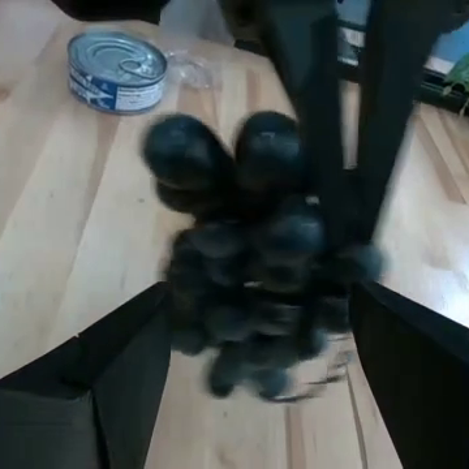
[request] the depth at the silver tin at (116, 63), in cm?
[reply] Around 36.1 centimetres.
[request] how wide is the silver tin at (116, 63), more than 18 centimetres?
[reply] no
